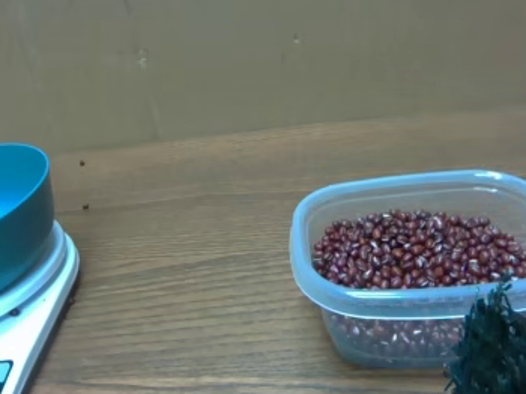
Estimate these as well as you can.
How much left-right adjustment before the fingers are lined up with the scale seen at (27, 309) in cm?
left 14.8
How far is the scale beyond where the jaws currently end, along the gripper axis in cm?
19.8
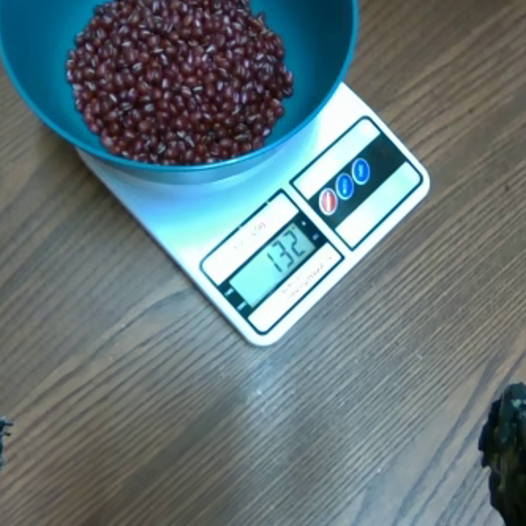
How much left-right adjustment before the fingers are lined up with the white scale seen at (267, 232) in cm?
right 1.0
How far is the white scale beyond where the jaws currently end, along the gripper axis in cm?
19.9
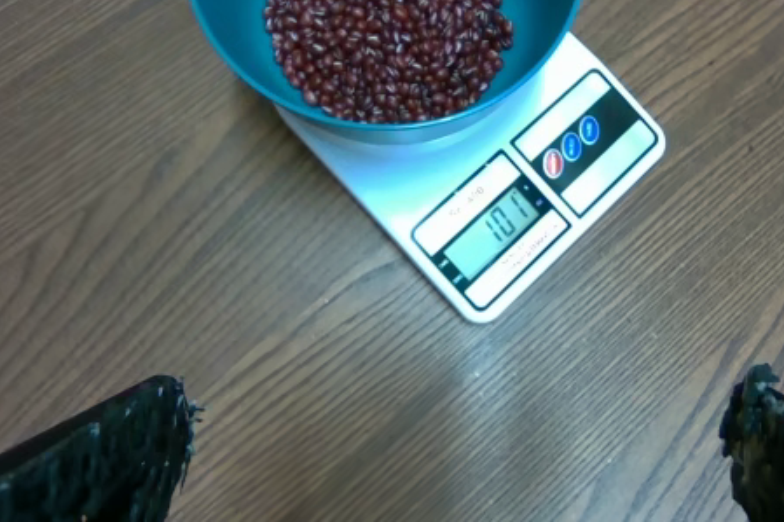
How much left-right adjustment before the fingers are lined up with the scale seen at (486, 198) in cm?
right 1.0
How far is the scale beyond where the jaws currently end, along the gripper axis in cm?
19.9
